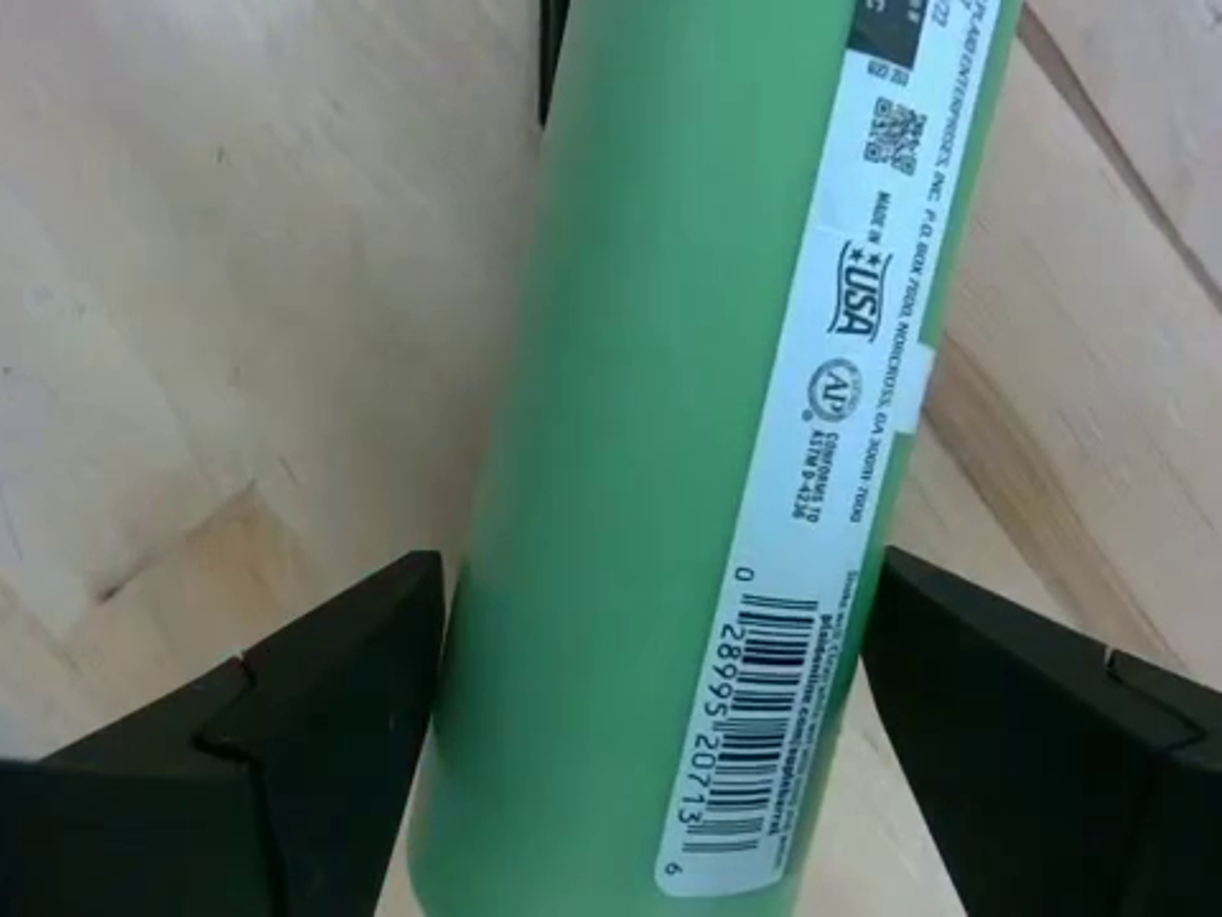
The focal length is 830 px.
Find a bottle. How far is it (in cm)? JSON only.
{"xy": [668, 383], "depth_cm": 7.8}
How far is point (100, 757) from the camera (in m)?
0.058
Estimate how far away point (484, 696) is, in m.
0.088
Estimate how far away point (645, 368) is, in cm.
7.9
